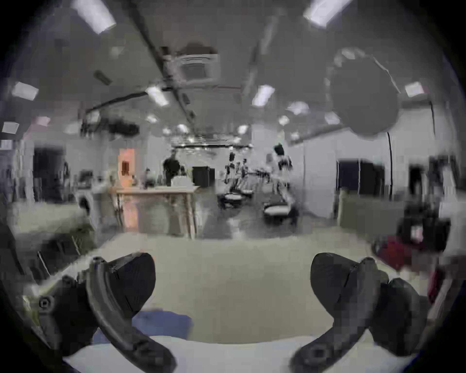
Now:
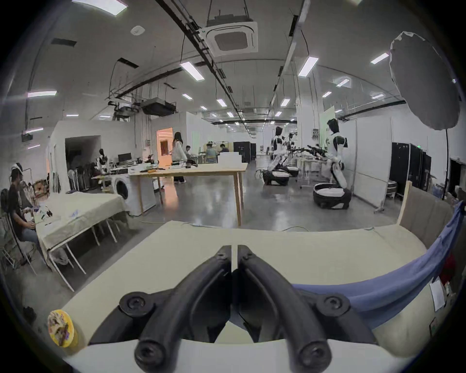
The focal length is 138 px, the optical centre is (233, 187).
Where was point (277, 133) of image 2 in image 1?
[231, 159]
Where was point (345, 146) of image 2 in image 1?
[290, 166]
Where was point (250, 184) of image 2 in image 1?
[207, 207]
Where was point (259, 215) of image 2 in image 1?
[211, 234]
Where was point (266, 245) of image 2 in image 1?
[204, 249]
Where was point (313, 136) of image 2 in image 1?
[267, 161]
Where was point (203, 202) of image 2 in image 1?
[160, 225]
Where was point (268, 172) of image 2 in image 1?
[222, 195]
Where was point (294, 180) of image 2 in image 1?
[248, 202]
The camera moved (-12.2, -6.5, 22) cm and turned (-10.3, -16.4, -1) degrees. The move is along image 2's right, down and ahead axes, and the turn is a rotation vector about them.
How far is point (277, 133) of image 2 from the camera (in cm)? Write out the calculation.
In image 1: (231, 159)
Lens distortion: small
With the camera's turn undone = (231, 159) rotated by (10.3, 16.4, 1) degrees = (273, 130)
Parallax in x = 273 − 277 = -4 px, too small to triangulate
Depth by eye ≈ 330.6 cm
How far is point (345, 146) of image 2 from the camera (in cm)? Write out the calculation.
In image 1: (290, 166)
Lens distortion: too large to triangulate
Depth by eye ≈ 172.6 cm
